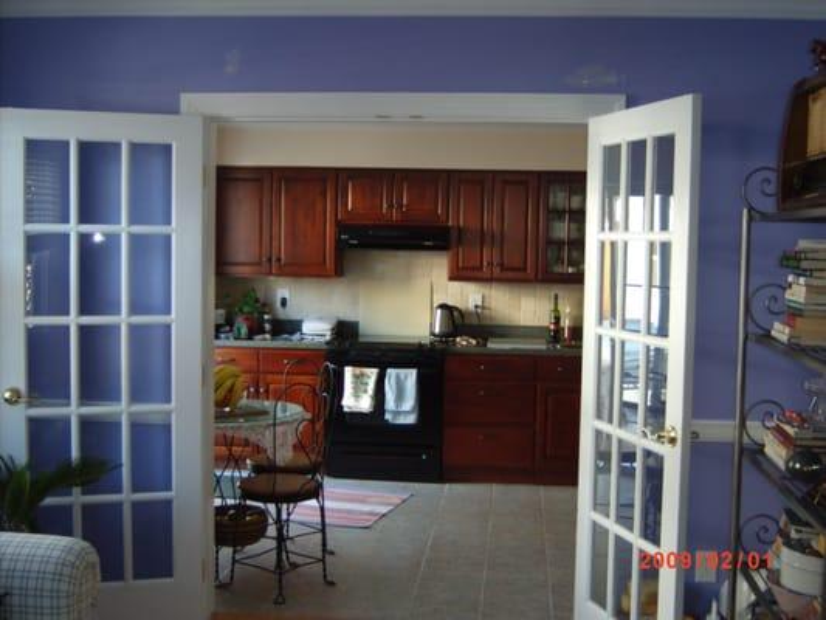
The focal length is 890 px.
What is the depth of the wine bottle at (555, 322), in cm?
644.1
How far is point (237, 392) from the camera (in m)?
4.160
